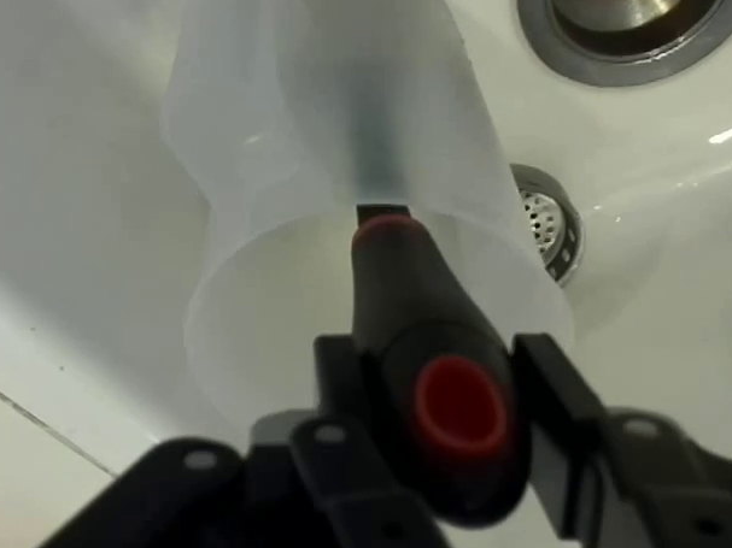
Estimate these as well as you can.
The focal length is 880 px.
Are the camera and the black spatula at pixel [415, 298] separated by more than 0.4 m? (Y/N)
N
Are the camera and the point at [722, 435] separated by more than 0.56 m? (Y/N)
N
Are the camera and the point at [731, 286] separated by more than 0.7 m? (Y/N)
N
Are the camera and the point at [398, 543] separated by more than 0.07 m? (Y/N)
Y
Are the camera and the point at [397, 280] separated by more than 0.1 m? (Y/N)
Y
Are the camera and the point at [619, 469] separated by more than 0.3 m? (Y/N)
N
